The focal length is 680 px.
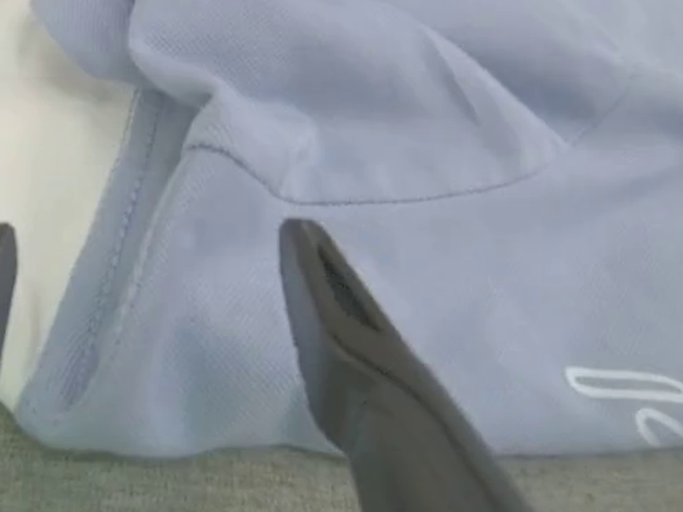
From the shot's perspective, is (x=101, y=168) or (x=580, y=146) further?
(x=580, y=146)

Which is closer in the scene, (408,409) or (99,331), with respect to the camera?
(408,409)

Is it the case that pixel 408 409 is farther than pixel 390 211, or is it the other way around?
pixel 390 211

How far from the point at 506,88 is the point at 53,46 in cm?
11.2

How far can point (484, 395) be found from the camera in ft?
0.513

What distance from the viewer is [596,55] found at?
20.0cm

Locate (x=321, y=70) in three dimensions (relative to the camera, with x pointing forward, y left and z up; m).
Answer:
(0.153, 0.004, 0.041)

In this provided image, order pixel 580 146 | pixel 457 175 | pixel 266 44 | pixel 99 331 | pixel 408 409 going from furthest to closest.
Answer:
pixel 580 146 → pixel 457 175 → pixel 266 44 → pixel 99 331 → pixel 408 409

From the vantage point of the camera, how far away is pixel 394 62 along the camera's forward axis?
161mm

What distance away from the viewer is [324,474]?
143mm

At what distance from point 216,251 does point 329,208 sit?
3.4 centimetres

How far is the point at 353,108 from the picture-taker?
0.160 meters

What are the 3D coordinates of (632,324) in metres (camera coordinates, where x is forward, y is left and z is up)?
(0.183, -0.064, -0.015)

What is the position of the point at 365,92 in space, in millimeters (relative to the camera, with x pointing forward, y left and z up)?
(160, -5, 37)

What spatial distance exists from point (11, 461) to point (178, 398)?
0.112 feet

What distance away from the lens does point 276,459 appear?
0.460 feet

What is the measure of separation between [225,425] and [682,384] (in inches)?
4.19

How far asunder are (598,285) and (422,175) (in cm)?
5.0

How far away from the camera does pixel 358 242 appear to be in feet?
0.507

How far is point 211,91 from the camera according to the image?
0.136m

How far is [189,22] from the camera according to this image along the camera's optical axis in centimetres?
13.8

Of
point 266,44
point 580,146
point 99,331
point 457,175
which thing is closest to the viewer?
point 99,331

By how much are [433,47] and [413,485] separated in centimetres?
11.8
